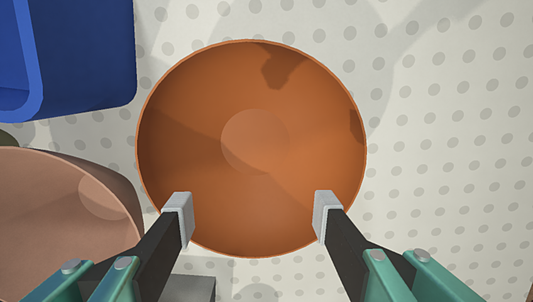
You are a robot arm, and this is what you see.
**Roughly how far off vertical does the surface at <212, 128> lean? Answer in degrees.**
58°.

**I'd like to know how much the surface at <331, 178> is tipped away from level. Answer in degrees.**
54°.

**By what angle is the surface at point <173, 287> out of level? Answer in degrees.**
90°.

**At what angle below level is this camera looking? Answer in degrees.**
73°.

